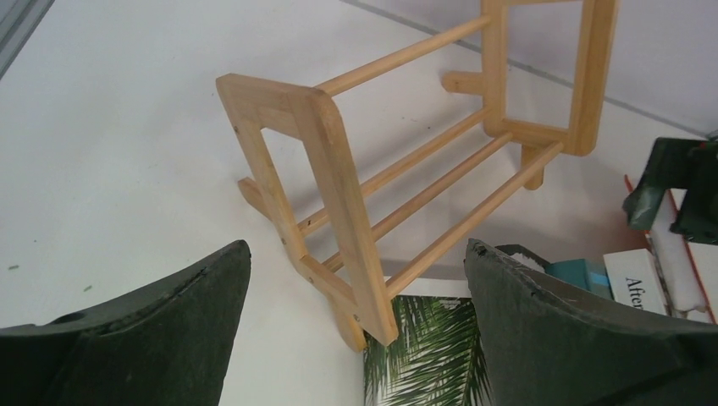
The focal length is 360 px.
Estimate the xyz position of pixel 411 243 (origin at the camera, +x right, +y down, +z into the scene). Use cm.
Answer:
(6.2, 4.7, 44.2)

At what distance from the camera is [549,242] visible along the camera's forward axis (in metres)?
0.507

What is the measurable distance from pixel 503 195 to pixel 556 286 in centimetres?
31.8

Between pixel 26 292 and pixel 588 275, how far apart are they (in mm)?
524

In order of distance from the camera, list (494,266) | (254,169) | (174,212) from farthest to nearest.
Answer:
1. (174,212)
2. (254,169)
3. (494,266)

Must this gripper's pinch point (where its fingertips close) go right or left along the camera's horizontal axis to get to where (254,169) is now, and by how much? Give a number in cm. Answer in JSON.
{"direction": "left", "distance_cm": 9.1}

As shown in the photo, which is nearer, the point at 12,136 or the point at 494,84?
the point at 12,136

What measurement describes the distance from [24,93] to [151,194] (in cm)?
16.6

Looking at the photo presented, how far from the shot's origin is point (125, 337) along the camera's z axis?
0.069 m

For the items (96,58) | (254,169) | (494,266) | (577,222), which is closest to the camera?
(494,266)

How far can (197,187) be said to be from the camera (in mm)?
388

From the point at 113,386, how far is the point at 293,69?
469mm

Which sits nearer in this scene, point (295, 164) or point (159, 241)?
point (159, 241)

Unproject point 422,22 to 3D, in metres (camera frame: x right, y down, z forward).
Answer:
(0.101, -0.301, 0.597)

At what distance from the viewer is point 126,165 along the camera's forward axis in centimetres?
37.4

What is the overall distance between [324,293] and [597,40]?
375mm

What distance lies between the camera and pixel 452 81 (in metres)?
0.535

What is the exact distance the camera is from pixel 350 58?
20.44 inches

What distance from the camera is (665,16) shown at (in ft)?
1.789

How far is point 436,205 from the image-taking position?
47.3cm

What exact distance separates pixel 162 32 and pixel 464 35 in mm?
366

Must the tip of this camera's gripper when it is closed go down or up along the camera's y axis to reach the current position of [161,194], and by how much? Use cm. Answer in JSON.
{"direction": "up", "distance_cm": 2.8}

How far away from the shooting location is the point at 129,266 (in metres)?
0.342

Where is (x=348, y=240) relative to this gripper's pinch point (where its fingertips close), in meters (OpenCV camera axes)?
(-0.006, 0.005, 0.082)

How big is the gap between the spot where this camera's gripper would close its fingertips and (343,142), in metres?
0.063

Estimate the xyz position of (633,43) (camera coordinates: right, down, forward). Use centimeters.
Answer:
(45.0, -26.6, 59.3)

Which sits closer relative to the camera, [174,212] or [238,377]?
[238,377]
